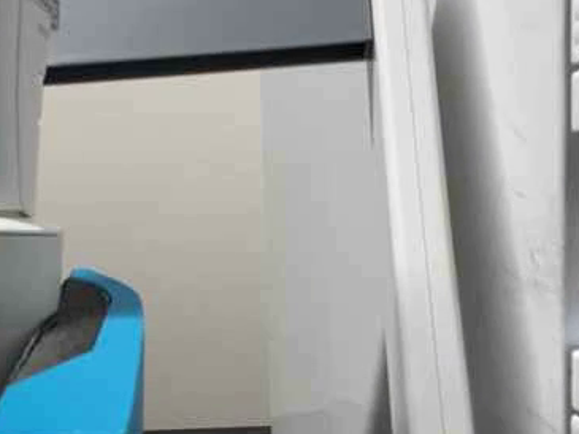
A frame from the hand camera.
the point at [524, 7] further than 20 inches from cam Answer: No
What is the Euclidean distance between the point at [216, 365] and the point at [557, 239]? Answer: 29.5 inches
Measured from the camera, is the point at [527, 263] farther than the point at [283, 179]? Answer: No
the point at [187, 125] vs the point at [332, 151], which is further away Answer: The point at [187, 125]
What distance is the point at [557, 239] from the camera at? Answer: 9.5 inches
From the camera, how far is the point at [216, 365]? Answer: 37.0 inches
